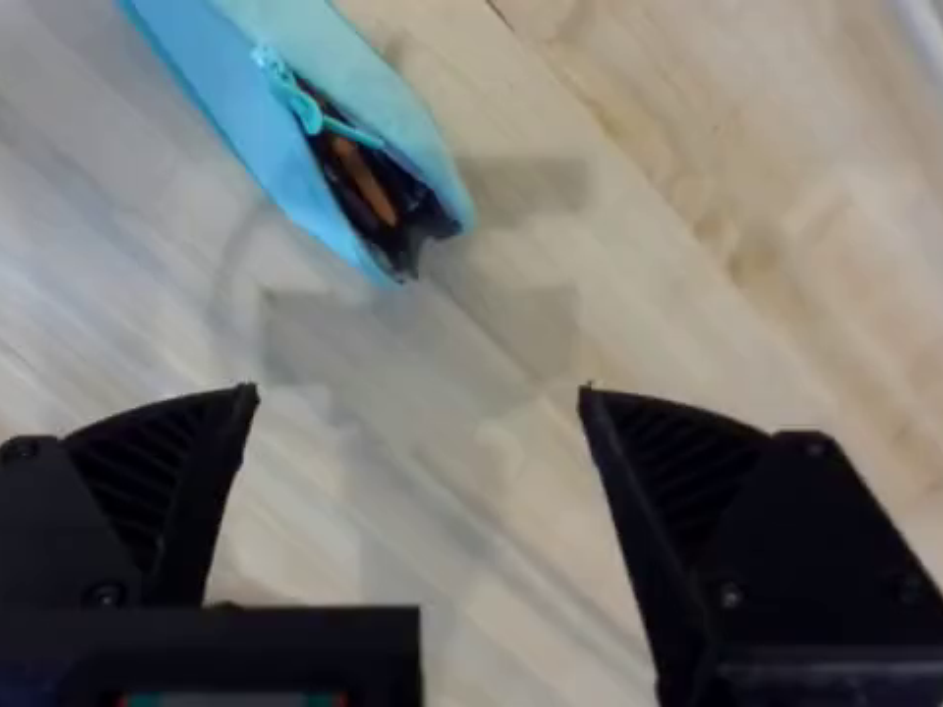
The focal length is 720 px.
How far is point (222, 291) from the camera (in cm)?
43.2
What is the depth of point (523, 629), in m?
0.513
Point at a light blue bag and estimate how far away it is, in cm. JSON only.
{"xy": [321, 118], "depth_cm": 31.0}
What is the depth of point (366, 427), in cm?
46.3
